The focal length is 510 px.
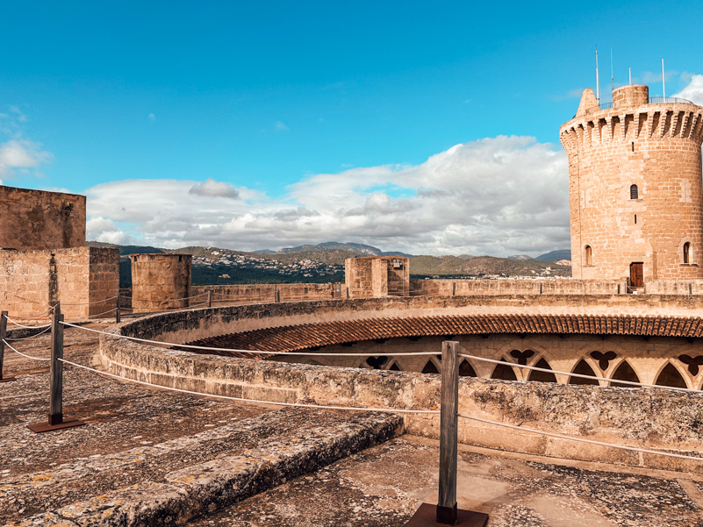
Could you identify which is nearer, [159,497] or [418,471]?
[159,497]

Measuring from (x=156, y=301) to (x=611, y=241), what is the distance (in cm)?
2163

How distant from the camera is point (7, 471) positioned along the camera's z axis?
333 cm

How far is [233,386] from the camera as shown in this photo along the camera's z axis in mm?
5226

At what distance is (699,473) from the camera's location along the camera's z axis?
11.0 ft

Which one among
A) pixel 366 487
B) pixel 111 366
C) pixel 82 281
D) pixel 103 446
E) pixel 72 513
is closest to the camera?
pixel 72 513

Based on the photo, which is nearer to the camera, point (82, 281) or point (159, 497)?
point (159, 497)

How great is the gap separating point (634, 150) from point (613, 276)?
254 inches

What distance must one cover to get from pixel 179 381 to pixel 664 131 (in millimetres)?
26818

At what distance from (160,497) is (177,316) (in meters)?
9.01

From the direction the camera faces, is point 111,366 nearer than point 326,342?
Yes

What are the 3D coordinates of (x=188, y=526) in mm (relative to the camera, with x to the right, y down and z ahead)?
(-820, 1329, 2678)

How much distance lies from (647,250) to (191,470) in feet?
87.6

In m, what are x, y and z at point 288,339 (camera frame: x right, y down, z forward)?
(-1.70, 2.08, 14.13)

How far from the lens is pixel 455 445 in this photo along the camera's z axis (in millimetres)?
2604

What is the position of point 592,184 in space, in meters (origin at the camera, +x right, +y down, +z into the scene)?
(12.72, -4.15, 26.24)

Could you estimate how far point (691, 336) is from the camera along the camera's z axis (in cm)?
1468

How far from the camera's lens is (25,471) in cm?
330

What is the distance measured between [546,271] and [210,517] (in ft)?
231

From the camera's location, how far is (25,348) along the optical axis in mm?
8876

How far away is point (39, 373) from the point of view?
6611 mm

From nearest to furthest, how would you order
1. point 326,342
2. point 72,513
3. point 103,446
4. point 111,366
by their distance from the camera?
1. point 72,513
2. point 103,446
3. point 111,366
4. point 326,342

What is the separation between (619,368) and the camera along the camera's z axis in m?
16.9
